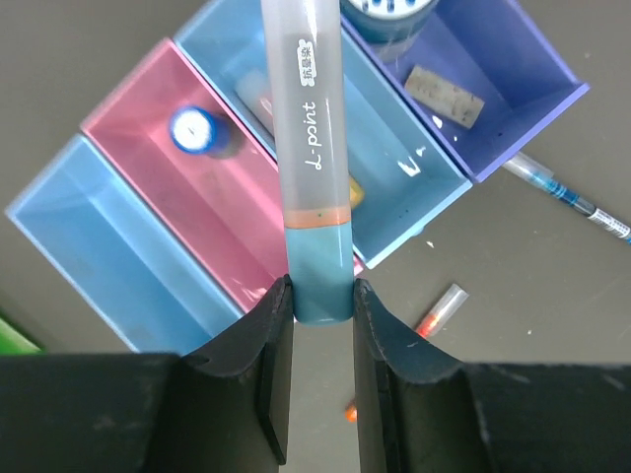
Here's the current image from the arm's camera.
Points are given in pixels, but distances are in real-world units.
| range point (79,347) to point (208,210) | 0.171 m |
| greater camera distance (point (79,347), point (231,345)) | point (79,347) |
| depth at point (246,321) | 0.099 m |
| lens-to-point (118,129) distance | 0.241 m |
